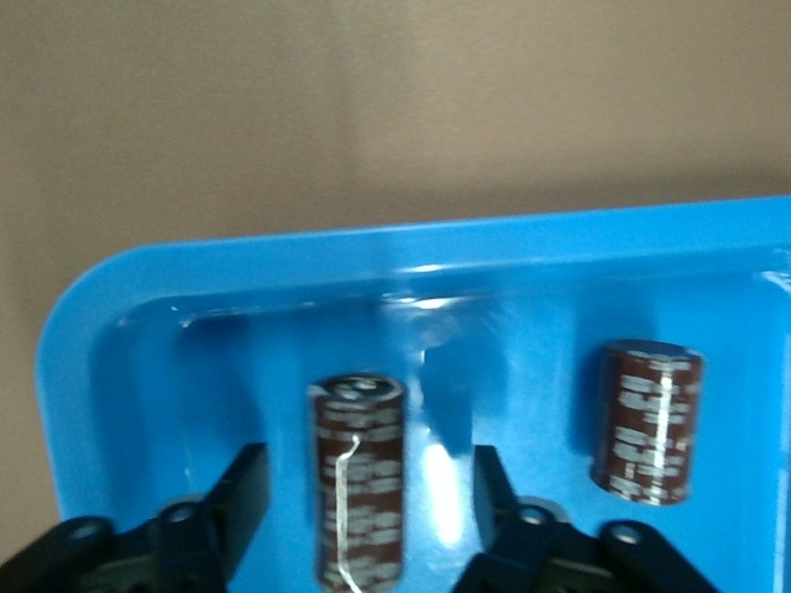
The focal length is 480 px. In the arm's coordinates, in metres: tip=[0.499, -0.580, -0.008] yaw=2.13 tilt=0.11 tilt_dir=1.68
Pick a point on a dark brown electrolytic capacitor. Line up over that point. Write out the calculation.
Dark brown electrolytic capacitor: at (651, 377)
Going straight down, the gripper lands at: (369, 482)
Gap right in the picture ≈ 0.083 m
Gap up in the picture ≈ 0.040 m
Picture right, in the arm's axes = (cos(yaw), sin(yaw)) = (cos(2.13), sin(2.13)) = (-0.531, 0.848)
Picture up, in the arm's axes = (-sin(yaw), cos(yaw)) = (-0.848, -0.531)
Move = gap right × picture right + gap up × picture up = 0.083 × (-0.531, 0.848) + 0.040 × (-0.848, -0.531) = (-0.078, 0.049) m
New position = tip + move = (0.499, -0.580) + (-0.078, 0.049) = (0.421, -0.531) m
Distance to move = √((-0.078)² + 0.049²) = 0.092 m
Lined up before the move (within 0.02 m)? 0.092 ≥ 0.02, so no
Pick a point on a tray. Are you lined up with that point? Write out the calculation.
Tray: at (182, 351)
Going straight down, the gripper lands at: (369, 482)
Gap right in the picture ≈ -0.058 m
Gap up in the picture ≈ 0.049 m
Picture right, in the arm's axes = (cos(yaw), sin(yaw)) = (cos(2.13), sin(2.13)) = (-0.531, 0.848)
Picture up, in the arm's axes = (-sin(yaw), cos(yaw)) = (-0.848, -0.531)
Move = gap right × picture right + gap up × picture up = -0.058 × (-0.531, 0.848) + 0.049 × (-0.848, -0.531) = (-0.011, -0.075) m
New position = tip + move = (0.499, -0.580) + (-0.011, -0.075) = (0.488, -0.655) m
Distance to move = √((-0.011)² + (-0.075)²) = 0.076 m
Lined up (within 0.02 m)? 0.076 ≥ 0.02, so no
